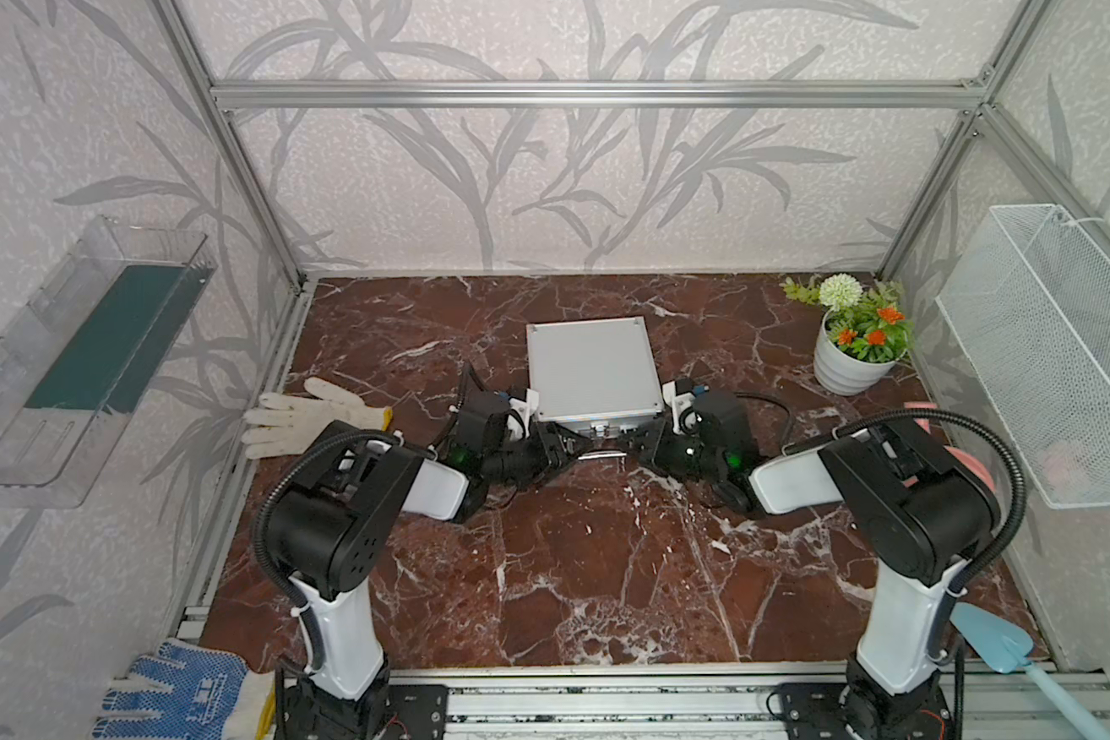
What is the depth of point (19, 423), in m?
0.647
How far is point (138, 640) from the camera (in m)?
0.828
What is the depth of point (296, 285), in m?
1.249
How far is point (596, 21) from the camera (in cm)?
90.2
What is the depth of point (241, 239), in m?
1.095
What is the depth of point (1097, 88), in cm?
79.5
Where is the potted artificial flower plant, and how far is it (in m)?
(865, 333), 0.942 m
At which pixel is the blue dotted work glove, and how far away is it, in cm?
(192, 699), 76.5 cm
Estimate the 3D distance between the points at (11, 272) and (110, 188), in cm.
18.9
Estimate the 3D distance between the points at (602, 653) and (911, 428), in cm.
48.3
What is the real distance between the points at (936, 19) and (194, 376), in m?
1.227
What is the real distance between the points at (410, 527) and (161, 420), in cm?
38.4
